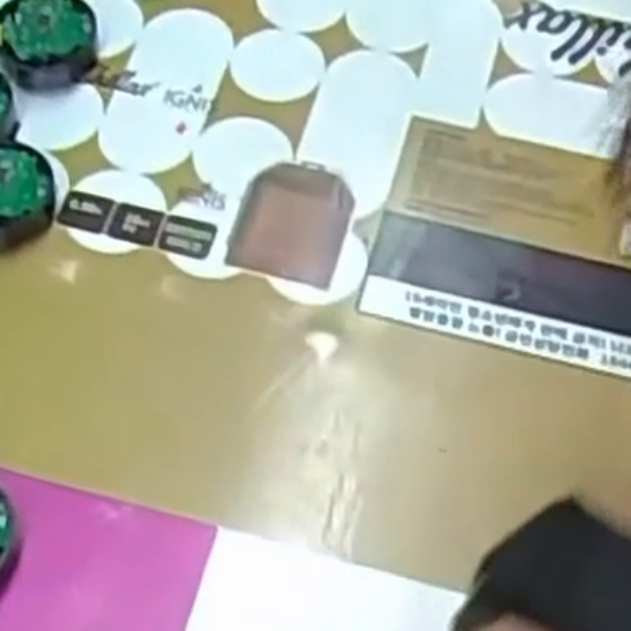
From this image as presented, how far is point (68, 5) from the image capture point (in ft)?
1.185

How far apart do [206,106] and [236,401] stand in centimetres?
9.5

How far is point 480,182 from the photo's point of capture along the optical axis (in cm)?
34.6

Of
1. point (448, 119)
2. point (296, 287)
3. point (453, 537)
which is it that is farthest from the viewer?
point (448, 119)

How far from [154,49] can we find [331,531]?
0.160 meters

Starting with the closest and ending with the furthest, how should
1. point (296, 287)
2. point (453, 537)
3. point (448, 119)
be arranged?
point (453, 537), point (296, 287), point (448, 119)

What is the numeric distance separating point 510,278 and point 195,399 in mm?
91

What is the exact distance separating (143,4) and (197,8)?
17mm

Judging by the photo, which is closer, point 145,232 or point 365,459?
point 365,459

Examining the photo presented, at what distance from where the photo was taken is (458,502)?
292 mm

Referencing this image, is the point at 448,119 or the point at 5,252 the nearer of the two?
the point at 5,252

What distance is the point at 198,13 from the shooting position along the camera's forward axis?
37.6 cm

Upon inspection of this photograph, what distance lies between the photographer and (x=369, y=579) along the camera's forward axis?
28.2 centimetres

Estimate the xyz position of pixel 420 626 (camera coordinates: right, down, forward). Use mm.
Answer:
(24, 71, 274)

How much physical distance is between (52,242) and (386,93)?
106mm

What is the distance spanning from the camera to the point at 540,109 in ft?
1.185

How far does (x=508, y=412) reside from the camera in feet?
0.998

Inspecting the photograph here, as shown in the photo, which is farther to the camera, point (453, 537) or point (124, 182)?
point (124, 182)

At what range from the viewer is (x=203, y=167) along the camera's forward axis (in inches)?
13.52

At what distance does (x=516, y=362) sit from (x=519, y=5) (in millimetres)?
127

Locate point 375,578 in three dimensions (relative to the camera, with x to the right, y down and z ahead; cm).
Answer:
(1.4, 6.1, 28.2)

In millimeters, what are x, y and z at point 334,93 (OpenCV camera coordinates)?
(6, -64, 359)

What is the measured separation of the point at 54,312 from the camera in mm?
319
